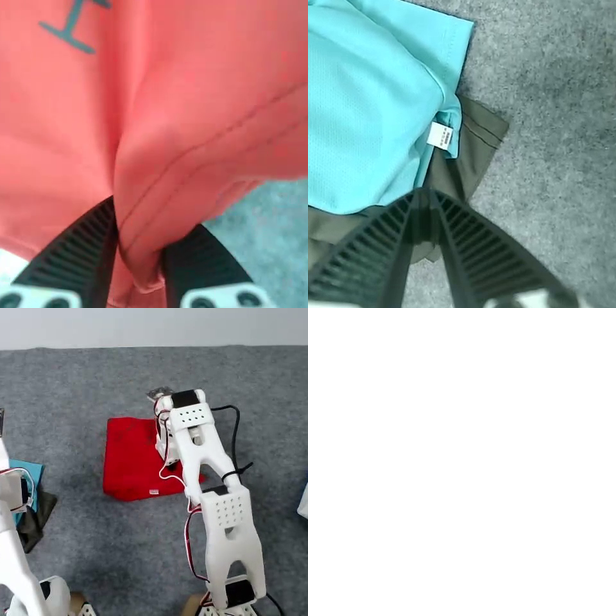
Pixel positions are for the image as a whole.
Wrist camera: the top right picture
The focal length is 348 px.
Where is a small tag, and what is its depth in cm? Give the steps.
Pixel: (441, 136)
Endpoints: (436, 146), (442, 125)
Apparent size = √((442 - 436)² + (146 - 125)²) = 22 px
Actual size ≈ 1.3 cm
Depth = focal length · actual size / apparent size = 348 · 1.3 / 22 = 20.6 cm
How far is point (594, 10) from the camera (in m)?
0.211
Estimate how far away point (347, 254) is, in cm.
9.4
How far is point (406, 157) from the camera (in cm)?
17.9
